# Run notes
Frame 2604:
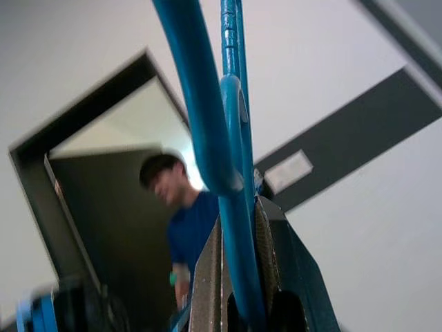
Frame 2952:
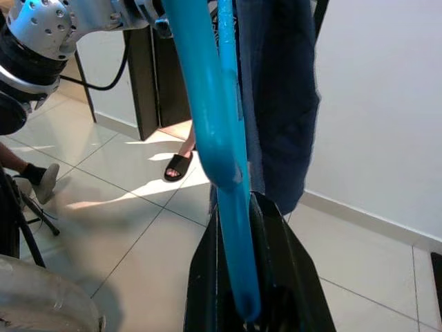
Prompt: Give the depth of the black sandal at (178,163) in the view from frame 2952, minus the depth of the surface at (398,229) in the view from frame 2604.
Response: 431 mm

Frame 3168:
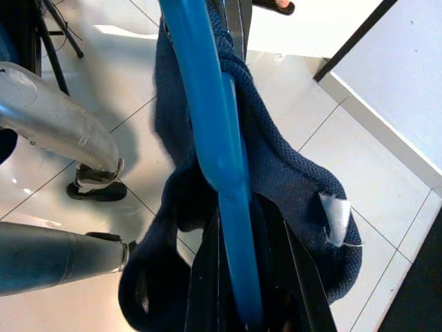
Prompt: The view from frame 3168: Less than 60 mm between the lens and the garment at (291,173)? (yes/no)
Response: no

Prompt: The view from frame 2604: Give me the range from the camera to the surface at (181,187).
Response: 1169 mm

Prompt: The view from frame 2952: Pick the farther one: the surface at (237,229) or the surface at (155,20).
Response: the surface at (155,20)

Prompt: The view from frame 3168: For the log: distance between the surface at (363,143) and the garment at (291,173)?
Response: 1130 mm

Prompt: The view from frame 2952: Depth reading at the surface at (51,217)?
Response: 1094 mm

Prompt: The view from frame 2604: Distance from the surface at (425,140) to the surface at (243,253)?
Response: 1118 mm

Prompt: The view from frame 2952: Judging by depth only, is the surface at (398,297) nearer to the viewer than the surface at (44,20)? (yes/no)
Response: no

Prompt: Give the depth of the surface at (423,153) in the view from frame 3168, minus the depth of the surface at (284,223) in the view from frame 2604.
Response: 934 mm

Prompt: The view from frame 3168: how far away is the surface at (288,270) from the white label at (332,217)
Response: 33 mm

